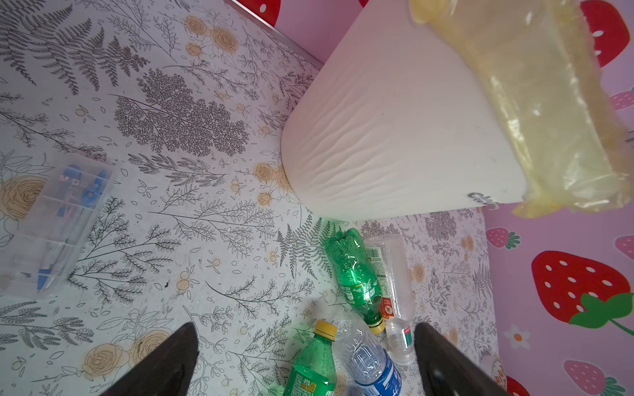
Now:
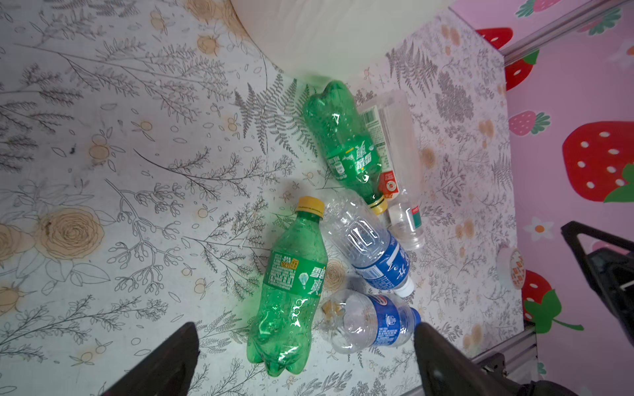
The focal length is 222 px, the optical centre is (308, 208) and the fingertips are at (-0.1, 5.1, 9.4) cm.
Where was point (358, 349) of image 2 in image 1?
out of view
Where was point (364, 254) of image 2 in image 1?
[365, 375]
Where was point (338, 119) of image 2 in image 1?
[352, 262]
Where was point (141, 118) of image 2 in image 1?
[214, 256]
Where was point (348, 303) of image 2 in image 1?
out of view
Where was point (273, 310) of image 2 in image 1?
out of view
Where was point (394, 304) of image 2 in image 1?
out of view
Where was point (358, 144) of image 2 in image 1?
[365, 281]
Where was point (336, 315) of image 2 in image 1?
out of view
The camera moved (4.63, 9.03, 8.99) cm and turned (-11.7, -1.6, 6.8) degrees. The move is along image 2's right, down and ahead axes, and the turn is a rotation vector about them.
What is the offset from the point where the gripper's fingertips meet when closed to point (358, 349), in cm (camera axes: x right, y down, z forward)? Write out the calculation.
In image 1: out of view, so can't triangulate
Estimated depth ≈ 24.3 cm
Right of the camera ≈ 5.6 cm
Down from the camera ≈ 14.5 cm
Offset = (right, down, depth) - fingertips = (5.6, 14.5, 24.3) - (-0.1, 5.1, 9.4) = (5.7, 9.4, 14.9) cm
Is that point where the fingertips would close? no
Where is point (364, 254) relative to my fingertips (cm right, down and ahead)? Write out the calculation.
In image 1: (365, 375)
Lens distortion: small, but non-square pixels can throw off triangulation
Estimated depth ≈ 25.7 cm
Right of the camera ≈ 6.5 cm
Down from the camera ≈ 5.1 cm
Offset = (right, down, depth) - fingertips = (6.5, 5.1, 25.7) - (-0.1, 5.1, 9.4) = (6.6, 0.0, 16.3) cm
Is that point where the fingertips would close? no
